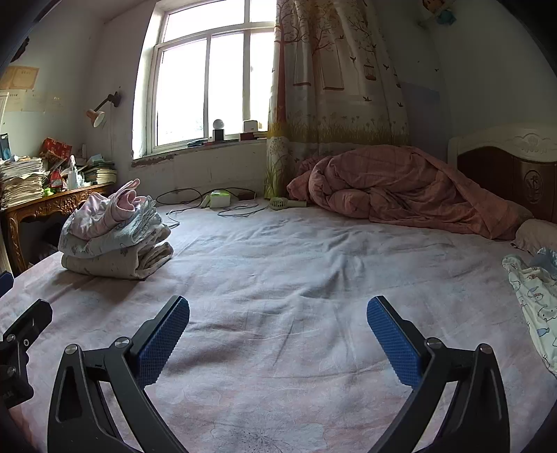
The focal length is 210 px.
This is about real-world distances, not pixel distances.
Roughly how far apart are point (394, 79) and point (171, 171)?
4.923 ft

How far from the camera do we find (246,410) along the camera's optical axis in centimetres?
13.2

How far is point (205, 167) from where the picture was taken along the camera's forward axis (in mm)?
1152

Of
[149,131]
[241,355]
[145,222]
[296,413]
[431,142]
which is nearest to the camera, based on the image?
[296,413]

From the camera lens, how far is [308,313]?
265 millimetres

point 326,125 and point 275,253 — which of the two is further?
point 326,125

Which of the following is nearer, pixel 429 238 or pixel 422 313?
pixel 422 313

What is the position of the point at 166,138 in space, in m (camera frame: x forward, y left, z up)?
(1.276, 0.804, 0.695)

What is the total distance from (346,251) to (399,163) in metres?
0.595

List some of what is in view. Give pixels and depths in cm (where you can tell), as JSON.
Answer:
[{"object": "bed", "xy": [296, 278], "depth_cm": 35.3}, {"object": "rumpled pink quilt", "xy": [400, 184], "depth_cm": 72.1}, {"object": "printed garment", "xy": [536, 303]}, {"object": "wooden headboard", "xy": [515, 167]}]

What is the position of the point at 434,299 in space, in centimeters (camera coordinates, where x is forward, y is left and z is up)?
(26.0, -24.6, -10.1)

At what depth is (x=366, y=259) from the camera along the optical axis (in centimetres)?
41.6

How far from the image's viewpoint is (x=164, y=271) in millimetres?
380

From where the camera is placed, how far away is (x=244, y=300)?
294 mm

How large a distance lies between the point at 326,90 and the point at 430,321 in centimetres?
122.2

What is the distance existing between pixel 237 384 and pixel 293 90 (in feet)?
3.903

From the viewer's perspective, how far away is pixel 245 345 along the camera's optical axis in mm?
211

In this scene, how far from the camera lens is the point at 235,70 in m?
1.124
